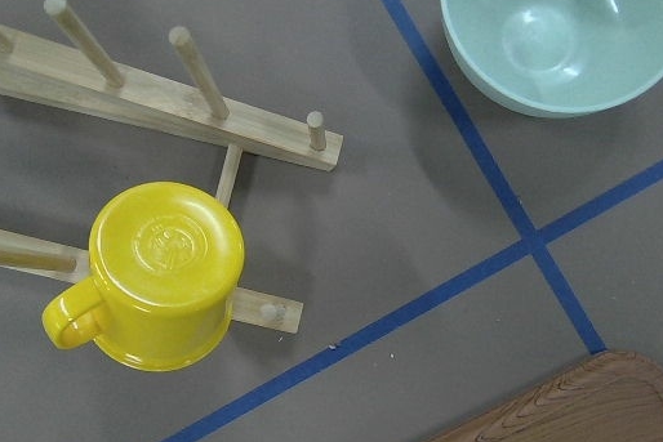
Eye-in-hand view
[request] The green bowl at x=556, y=38 doesn't move. Which way, right or left, does the yellow cup at x=152, y=304 need to travel in the image to reach it?
A) right B) left
[reply] A
[request] With the green bowl at x=556, y=38 as the destination, does the yellow cup at x=152, y=304 travel closer to the camera or farther from the camera?
A) farther B) closer
[reply] A
[request] The yellow cup at x=152, y=304 is the goal: which vertical direction on screen gets the green bowl at x=556, y=38 there?
A) down B) up
[reply] A
[request] Given a maximum jaw aperture of 9 cm, is the yellow cup at x=152, y=304 narrow enough to be grasped between the jaws?
A) No B) Yes
[reply] B
